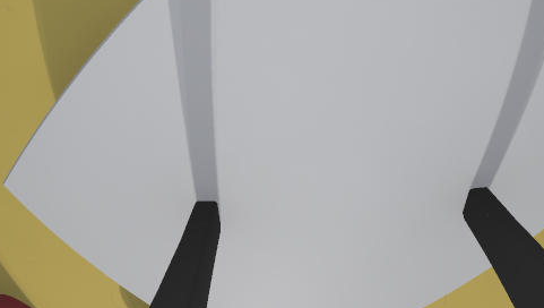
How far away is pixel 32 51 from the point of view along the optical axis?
125 millimetres

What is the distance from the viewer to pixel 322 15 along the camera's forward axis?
0.239ft

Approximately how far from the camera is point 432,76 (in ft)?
0.260

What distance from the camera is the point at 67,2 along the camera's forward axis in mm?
115

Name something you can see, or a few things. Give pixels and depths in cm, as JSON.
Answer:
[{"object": "box", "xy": [334, 97], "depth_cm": 8.3}]
